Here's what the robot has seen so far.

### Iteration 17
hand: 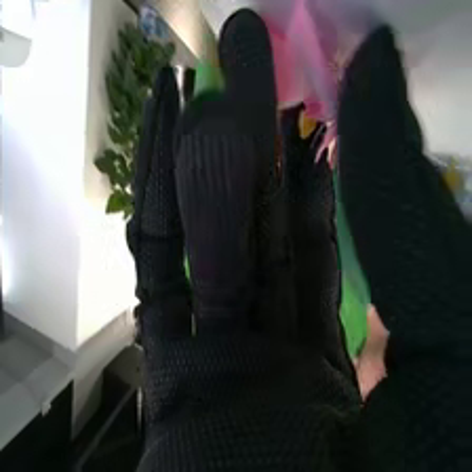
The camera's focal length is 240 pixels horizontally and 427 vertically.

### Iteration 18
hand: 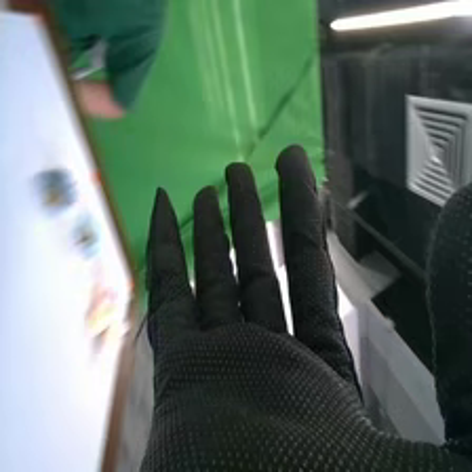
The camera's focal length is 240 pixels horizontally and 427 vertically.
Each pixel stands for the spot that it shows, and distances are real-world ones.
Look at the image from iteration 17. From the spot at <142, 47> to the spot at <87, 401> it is 2.0 m.
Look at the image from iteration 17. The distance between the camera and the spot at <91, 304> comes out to 2.1 m.
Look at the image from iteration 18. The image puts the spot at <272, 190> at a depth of 1.5 m.
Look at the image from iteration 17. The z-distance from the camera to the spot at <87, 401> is 2.4 m.
